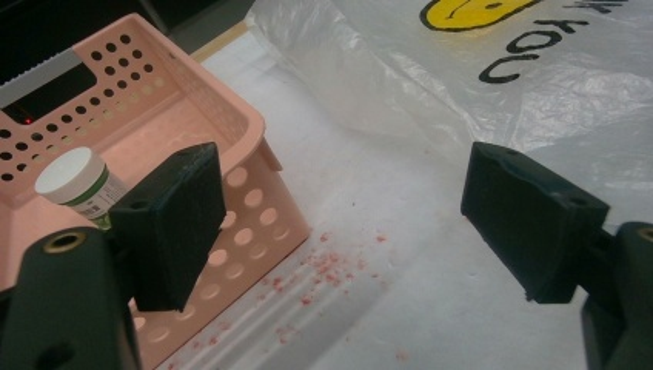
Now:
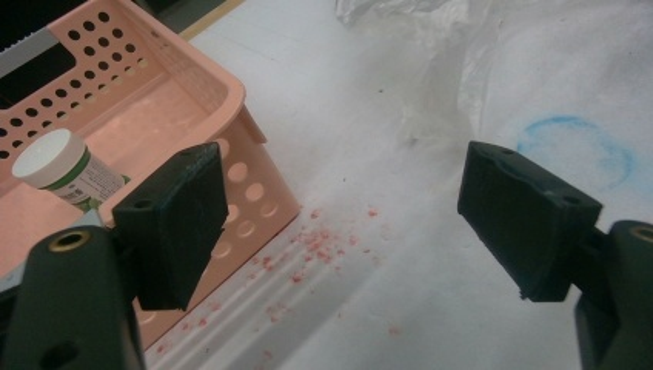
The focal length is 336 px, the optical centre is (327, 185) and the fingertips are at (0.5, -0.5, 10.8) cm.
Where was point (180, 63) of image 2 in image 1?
[194, 84]
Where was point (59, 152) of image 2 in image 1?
[81, 170]
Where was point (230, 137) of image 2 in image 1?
[248, 166]
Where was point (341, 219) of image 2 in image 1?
[350, 243]
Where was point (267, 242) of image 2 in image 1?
[277, 264]
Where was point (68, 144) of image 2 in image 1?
[89, 162]
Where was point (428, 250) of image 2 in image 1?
[435, 277]
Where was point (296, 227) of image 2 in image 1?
[306, 249]
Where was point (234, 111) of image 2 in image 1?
[255, 144]
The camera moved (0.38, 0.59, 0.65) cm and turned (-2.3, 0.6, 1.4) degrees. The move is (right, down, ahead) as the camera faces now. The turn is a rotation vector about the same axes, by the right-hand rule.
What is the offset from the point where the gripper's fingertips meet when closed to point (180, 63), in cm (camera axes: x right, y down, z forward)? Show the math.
In image 1: (194, 84)
Lens distortion: small
Without the rotation = (194, 84) rotated by (2.3, -0.6, -1.4) degrees = (186, 72)
Shift in y = 72 - 63 = 9 px, too small to triangulate
Estimated depth ~ 20.8 cm
Right of the camera = (x - centre x) * depth / focal length = (180 - 327) * 20.8 / 336 = -9.1 cm
Down from the camera = (y - centre y) * depth / focal length = (63 - 185) * 20.8 / 336 = -7.6 cm
From the fingertips = (right, down, depth) - fingertips = (-9.1, -7.6, 20.8) - (0.5, -0.5, 10.8) = (-9.6, -7.1, 10.0) cm
If I closed now, would that point be between the fingertips? no
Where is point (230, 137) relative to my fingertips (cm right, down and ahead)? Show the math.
In image 1: (248, 166)
Lens distortion: small
Without the rotation = (248, 166) rotated by (2.3, -0.6, -1.4) degrees = (243, 154)
Shift in y = 154 - 137 = 17 px
Pixels from centre = 154 - 185 = -31 px
Depth = (focal length * move down - pixels from centre * move ahead) / shift = (336 * 0.59 - (-31) * 0.65) / 17 = (198.24 - (-20.15)) / 17 = 218.39 / 17 = 12.8 cm
Right of the camera = (x - centre x) * depth / focal length = (230 - 327) * 12.8 / 336 = -3.7 cm
Down from the camera = (y - centre y) * depth / focal length = (137 - 185) * 12.8 / 336 = -1.8 cm
From the fingertips = (right, down, depth) - fingertips = (-3.7, -1.8, 12.8) - (0.5, -0.5, 10.8) = (-4.2, -1.3, 2.0) cm
If I closed now, would that point be between the fingertips? no
